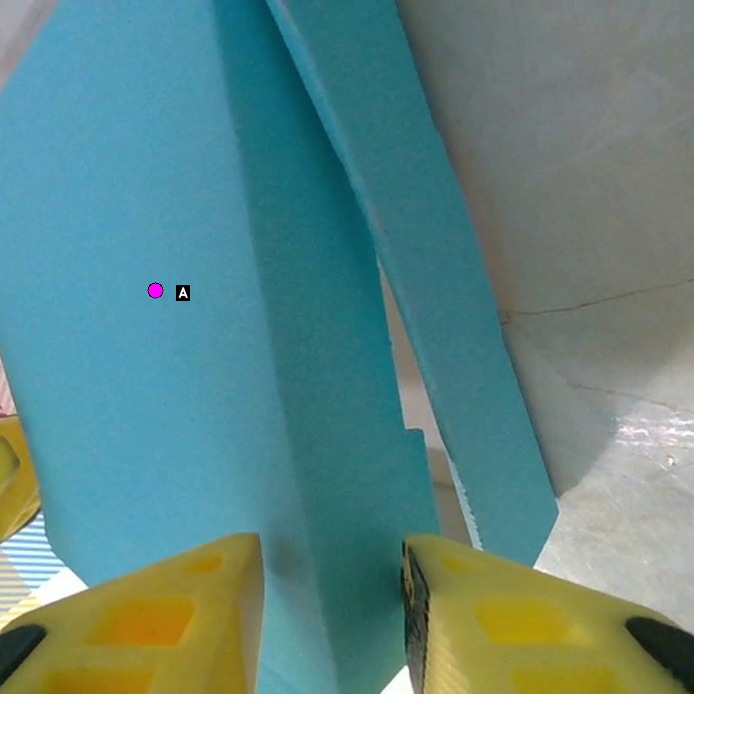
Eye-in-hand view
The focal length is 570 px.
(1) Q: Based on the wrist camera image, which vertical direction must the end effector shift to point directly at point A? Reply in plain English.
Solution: Camera frame says up.
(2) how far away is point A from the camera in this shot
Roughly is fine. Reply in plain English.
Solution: 0.12 m, roughly.
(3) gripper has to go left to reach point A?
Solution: Yes.
